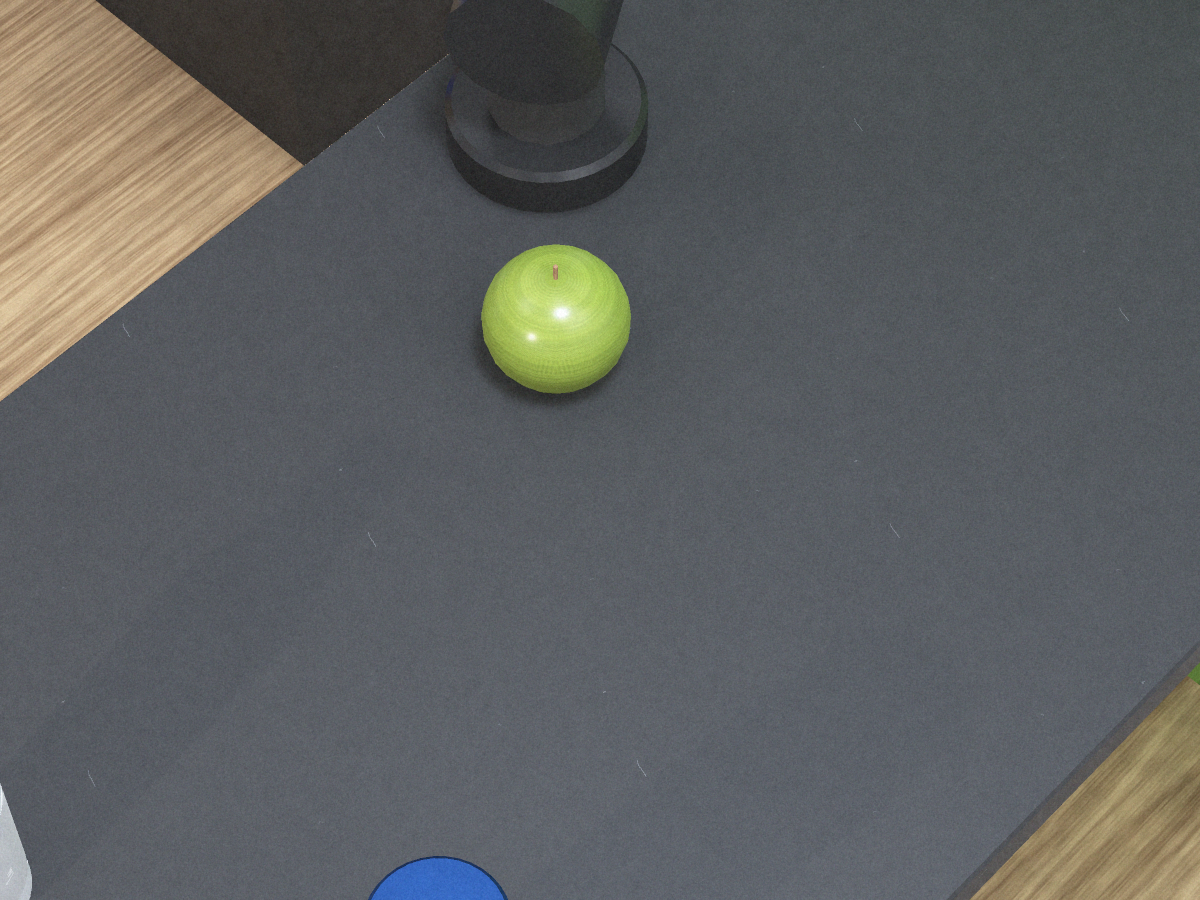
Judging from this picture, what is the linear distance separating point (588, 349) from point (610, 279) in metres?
0.042

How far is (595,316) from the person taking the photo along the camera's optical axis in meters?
1.589

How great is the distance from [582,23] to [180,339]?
28.5cm

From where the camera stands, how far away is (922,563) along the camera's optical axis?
62.31 inches

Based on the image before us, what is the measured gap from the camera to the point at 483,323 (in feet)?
5.292

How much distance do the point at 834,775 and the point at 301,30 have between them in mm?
1309

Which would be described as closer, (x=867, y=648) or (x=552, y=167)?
(x=867, y=648)

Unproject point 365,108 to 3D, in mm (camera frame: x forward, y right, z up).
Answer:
(2811, -217, 317)

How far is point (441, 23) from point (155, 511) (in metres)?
1.299

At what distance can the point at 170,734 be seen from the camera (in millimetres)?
1526

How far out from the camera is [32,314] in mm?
2701

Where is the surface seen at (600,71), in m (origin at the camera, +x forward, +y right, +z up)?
(1.605, 0.000, 0.200)

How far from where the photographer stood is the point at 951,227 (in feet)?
5.589

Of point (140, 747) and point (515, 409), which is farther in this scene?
point (515, 409)

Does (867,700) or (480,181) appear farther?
(480,181)

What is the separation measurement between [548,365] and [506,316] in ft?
0.111

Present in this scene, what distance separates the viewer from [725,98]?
1.754 metres

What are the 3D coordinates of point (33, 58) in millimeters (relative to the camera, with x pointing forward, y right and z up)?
(2864, -535, 370)

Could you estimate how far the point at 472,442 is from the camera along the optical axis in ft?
5.325

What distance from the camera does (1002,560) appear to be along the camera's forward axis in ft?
5.196

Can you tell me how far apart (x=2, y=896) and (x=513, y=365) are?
38.5 cm
